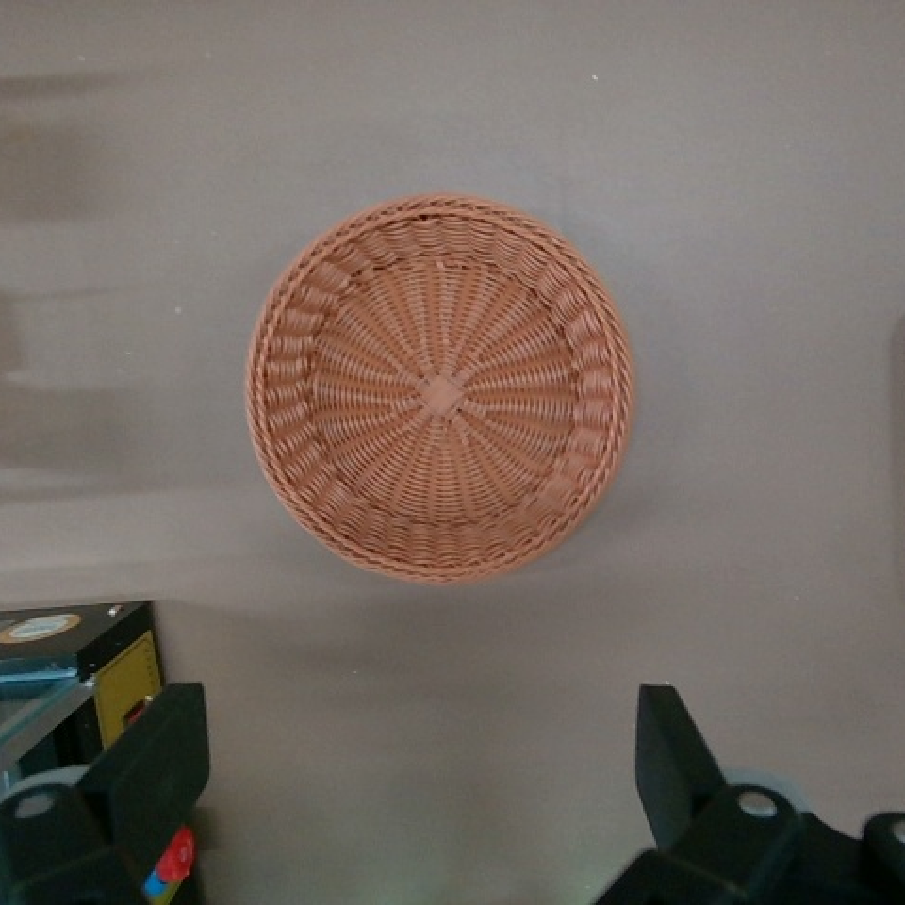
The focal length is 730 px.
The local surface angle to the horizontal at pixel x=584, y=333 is 54 degrees.
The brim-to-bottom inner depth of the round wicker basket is 4.8 cm.
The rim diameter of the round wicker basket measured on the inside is 27.6 cm.
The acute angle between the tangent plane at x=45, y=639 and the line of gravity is 1 degree.
